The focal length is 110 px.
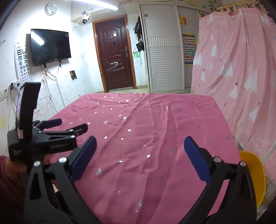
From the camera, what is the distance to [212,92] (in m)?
1.095

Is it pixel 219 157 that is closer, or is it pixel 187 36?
pixel 219 157

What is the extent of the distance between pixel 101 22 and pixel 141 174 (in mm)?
3094

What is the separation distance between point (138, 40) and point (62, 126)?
2.182 meters

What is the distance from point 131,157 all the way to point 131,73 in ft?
8.883

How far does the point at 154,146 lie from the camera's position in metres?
0.182

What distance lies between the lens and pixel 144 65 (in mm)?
2449

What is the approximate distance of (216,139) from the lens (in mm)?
163

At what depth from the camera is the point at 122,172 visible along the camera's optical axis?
0.463 ft

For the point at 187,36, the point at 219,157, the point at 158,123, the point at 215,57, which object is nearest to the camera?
the point at 219,157

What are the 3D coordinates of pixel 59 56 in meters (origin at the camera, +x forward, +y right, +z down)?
(1.198, -1.284, -0.883)

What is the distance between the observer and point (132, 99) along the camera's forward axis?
374 millimetres

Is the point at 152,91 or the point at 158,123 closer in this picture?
the point at 158,123

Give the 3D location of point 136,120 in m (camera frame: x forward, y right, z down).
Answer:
(0.260, -0.005, 0.021)

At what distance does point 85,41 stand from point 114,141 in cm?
297.0

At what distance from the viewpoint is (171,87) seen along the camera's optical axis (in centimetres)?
218.8

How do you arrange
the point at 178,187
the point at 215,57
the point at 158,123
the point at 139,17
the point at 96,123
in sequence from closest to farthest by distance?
the point at 178,187, the point at 158,123, the point at 96,123, the point at 215,57, the point at 139,17

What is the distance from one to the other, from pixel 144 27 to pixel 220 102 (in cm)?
179.3

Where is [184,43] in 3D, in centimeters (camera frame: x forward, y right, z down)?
(171.4, 95.3, -140.9)

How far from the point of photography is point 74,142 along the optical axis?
0.128 m

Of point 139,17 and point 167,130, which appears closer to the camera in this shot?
point 167,130

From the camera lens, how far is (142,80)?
2.695 meters

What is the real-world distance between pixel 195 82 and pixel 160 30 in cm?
119.9
